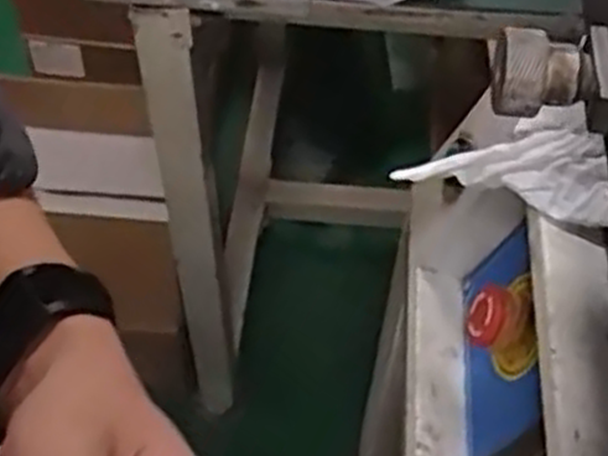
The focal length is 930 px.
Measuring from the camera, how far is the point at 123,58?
1.29m

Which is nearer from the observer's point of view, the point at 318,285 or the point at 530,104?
the point at 530,104

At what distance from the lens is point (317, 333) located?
1430mm

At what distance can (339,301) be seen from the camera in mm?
1405

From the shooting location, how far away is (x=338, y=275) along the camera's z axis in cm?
140.2

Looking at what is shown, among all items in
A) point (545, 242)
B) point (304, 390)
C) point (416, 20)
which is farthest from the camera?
point (304, 390)

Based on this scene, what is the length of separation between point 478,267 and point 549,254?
149 millimetres

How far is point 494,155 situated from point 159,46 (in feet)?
0.90

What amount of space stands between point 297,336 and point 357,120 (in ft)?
1.20

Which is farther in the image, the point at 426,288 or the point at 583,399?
the point at 426,288

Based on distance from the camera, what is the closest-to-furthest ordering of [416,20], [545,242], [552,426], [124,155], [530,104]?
[530,104]
[552,426]
[545,242]
[416,20]
[124,155]

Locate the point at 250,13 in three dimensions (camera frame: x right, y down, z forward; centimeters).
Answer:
(-3.7, -15.0, 64.3)

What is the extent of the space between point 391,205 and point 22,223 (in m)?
0.83

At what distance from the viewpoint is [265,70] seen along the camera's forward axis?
4.354 ft

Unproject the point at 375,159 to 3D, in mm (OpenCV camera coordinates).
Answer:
(118, -114, 1546)

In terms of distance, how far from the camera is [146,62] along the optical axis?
69.0 centimetres

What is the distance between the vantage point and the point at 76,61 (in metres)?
1.34

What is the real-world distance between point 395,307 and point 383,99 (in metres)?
0.49

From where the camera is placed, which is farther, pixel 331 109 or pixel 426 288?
pixel 331 109

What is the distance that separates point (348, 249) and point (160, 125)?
2.236ft

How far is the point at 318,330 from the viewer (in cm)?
142.9

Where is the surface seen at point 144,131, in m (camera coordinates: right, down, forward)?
(-0.223, -0.134, 1.288)

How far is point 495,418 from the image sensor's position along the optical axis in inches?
22.46
